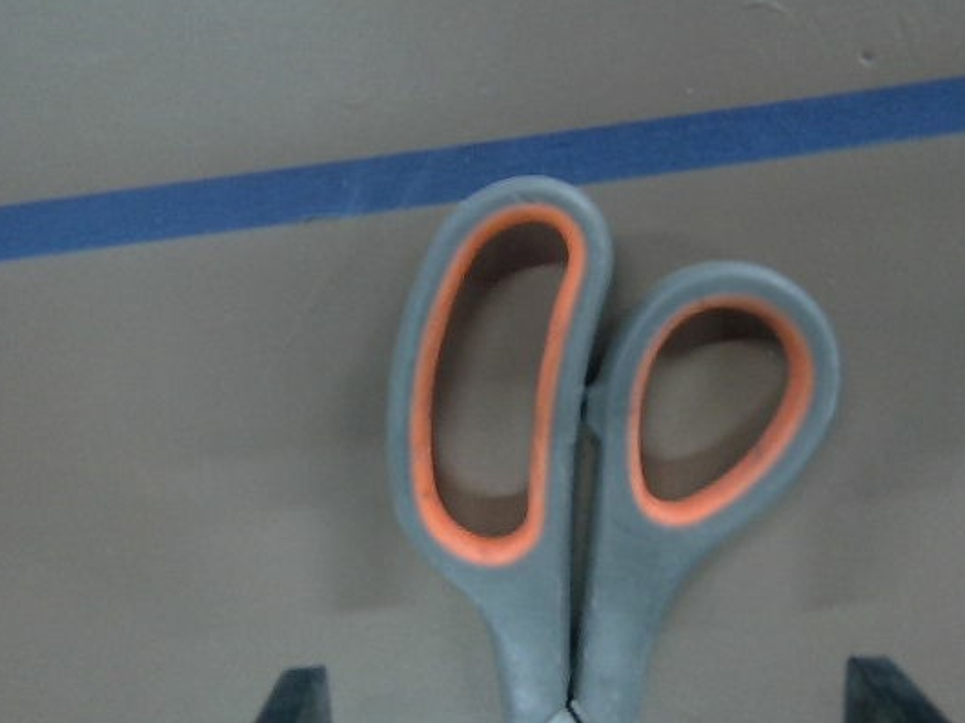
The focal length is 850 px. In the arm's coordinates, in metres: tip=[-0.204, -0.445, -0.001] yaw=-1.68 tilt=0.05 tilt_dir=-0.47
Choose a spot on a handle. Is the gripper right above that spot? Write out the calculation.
Handle: at (512, 576)
Going straight down, the gripper lands at: (582, 684)
Gap right in the image ≈ -0.013 m
Gap up in the image ≈ 0.023 m
Image right, in the arm's axes = (cos(yaw), sin(yaw)) = (cos(-1.68), sin(-1.68)) = (-0.109, -0.994)
Image up, in the arm's axes = (-sin(yaw), cos(yaw)) = (0.994, -0.109)
Move = gap right × image right + gap up × image up = -0.013 × (-0.109, -0.994) + 0.023 × (0.994, -0.109) = (0.024, 0.010) m
New position = tip + move = (-0.204, -0.445) + (0.024, 0.010) = (-0.180, -0.435) m
Length of the move = √(0.024² + 0.010²) = 0.026 m
Lined up (within 0.02 m)? 0.026 ≥ 0.02, so no
